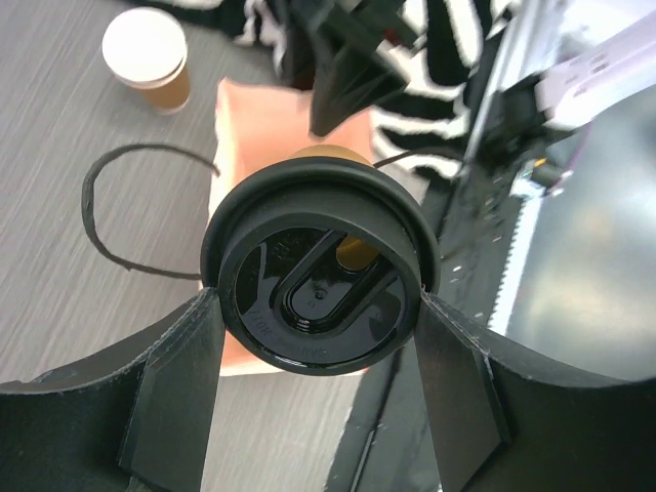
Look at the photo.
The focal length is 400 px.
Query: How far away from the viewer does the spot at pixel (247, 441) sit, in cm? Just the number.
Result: 50
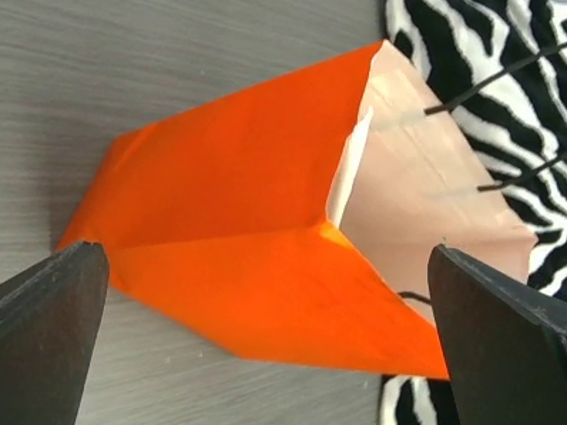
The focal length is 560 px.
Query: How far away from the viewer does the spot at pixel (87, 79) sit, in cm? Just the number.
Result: 45
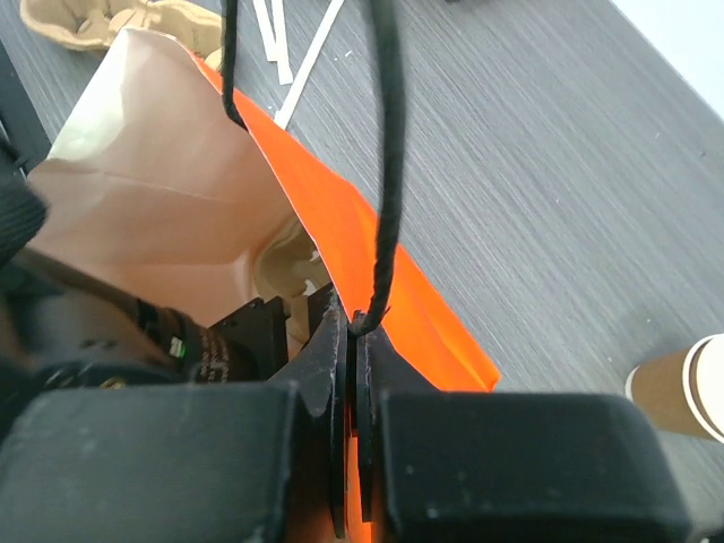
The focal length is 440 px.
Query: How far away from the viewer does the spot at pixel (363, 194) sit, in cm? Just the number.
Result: 46
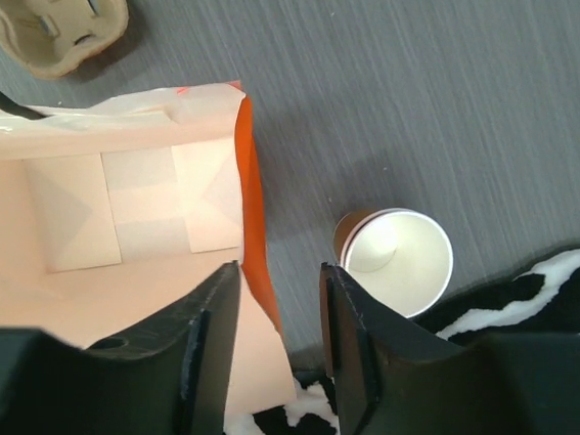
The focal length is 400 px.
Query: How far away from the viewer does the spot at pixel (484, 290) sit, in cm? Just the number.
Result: 43
